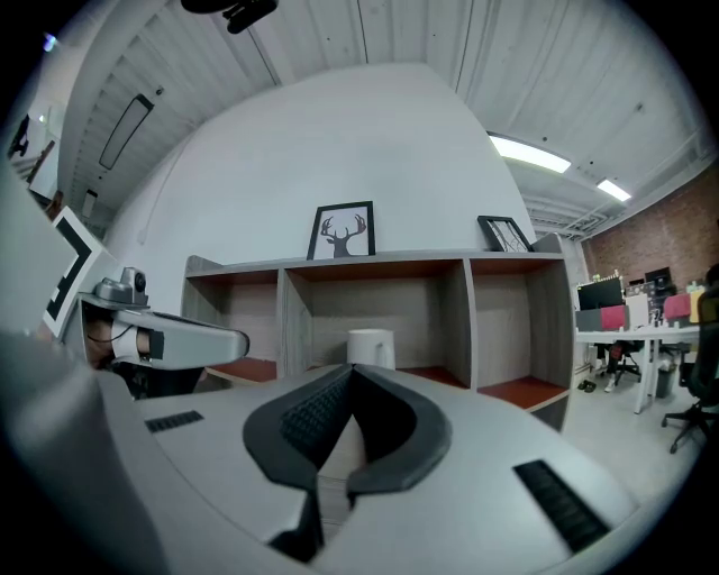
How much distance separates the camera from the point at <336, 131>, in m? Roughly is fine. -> 0.51
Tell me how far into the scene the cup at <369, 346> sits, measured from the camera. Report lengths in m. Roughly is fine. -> 0.26
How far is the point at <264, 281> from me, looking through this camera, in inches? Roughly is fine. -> 15
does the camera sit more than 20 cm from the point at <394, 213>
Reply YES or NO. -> YES
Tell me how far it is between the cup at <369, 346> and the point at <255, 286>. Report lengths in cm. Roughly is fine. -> 35
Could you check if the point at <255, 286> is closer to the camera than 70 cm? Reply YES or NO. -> YES
